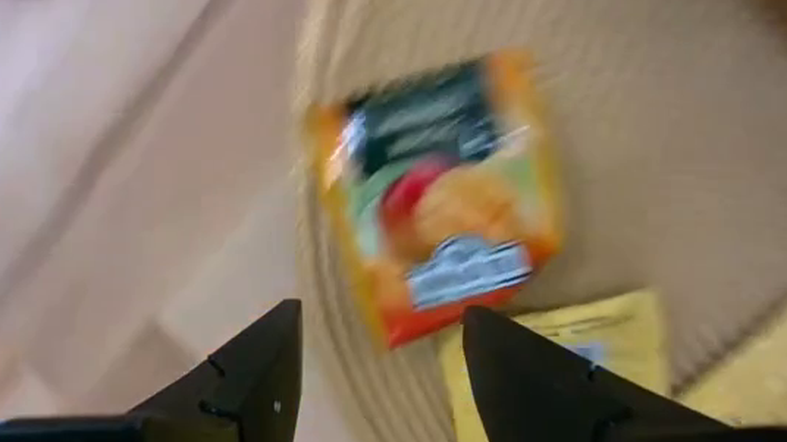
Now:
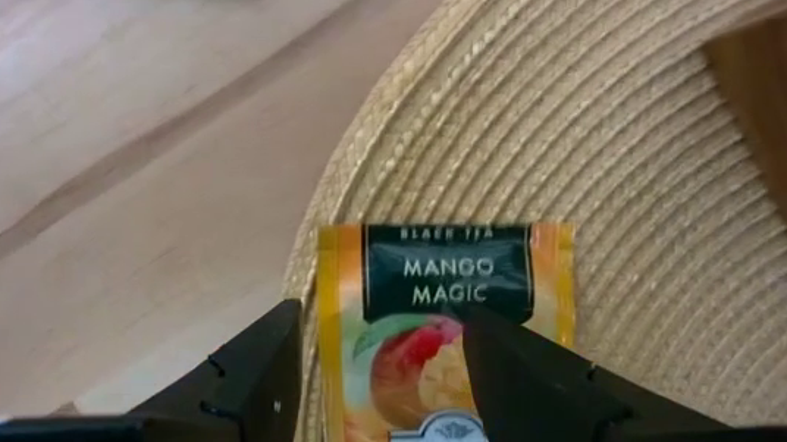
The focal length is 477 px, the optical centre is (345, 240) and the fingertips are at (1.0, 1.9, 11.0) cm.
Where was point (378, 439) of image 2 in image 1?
[396, 280]
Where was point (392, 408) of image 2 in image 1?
[403, 249]
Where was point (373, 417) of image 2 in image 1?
[388, 262]
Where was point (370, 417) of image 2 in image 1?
[385, 263]
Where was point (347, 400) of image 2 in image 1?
[361, 255]
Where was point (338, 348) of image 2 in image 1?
[342, 216]
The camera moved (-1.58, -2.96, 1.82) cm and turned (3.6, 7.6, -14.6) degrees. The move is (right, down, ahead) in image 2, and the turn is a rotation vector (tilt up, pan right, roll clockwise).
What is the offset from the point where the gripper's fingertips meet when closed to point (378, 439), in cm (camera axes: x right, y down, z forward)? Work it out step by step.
Match in image 1: (396, 280)
Lens distortion: small
With the camera's turn undone = (396, 280) rotated by (-3.6, -7.6, 14.6) degrees = (318, 313)
Disparity in y = 313 - 439 = -126 px
Pixels from centre = 313 - 240 = 73 px
Depth = (focal length × move down - pixels from centre × move ahead) / disparity = (477 × (-2.96) - 73 × 1.82) / (-126) = (-1411.92 - 132.86) / (-126) = -1544.78 / (-126) = 12.3 cm
Right of the camera = (x - centre x) × depth / focal length = (378 - 345) × 12.3 / 477 = 0.9 cm
Down from the camera = (y - centre y) × depth / focal length = (439 - 240) × 12.3 / 477 = 5.1 cm
From the fingertips = (right, down, depth) - fingertips = (0.9, 5.1, 12.3) - (1.0, 1.9, 11.0) = (-0.1, 3.2, 1.3) cm
Would the fingertips close on that exact spot? no
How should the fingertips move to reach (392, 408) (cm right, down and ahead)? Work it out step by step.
Match in image 1: (403, 249)
Lens distortion: small
With the camera's turn undone = (403, 249) rotated by (-3.6, -7.6, 14.6) degrees = (332, 285)
Disparity in y = 285 - 408 = -123 px
Pixels from centre = 285 - 240 = 45 px
Depth = (focal length × move down - pixels from centre × move ahead) / disparity = (477 × (-2.96) - 45 × 1.82) / (-123) = (-1411.92 - 81.9) / (-123) = -1493.82 / (-123) = 12.1 cm
Right of the camera = (x - centre x) × depth / focal length = (392 - 345) × 12.1 / 477 = 1.2 cm
Down from the camera = (y - centre y) × depth / focal length = (408 - 240) × 12.1 / 477 = 4.3 cm
From the fingertips = (right, down, depth) - fingertips = (1.2, 4.3, 12.1) - (1.0, 1.9, 11.0) = (0.2, 2.4, 1.1) cm
Would the fingertips close on that exact spot? no
